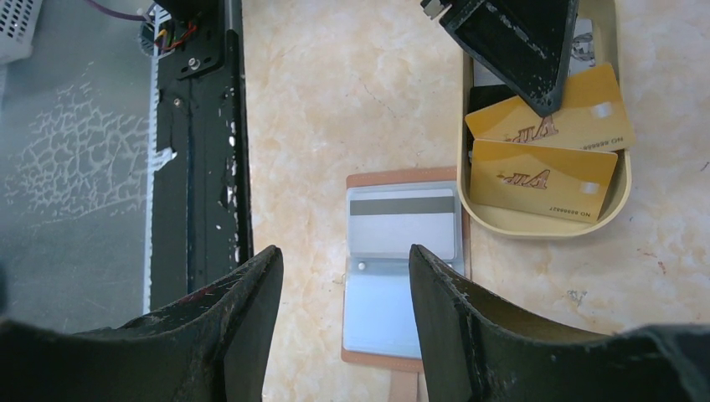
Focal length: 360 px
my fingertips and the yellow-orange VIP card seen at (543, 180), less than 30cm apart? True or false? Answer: true
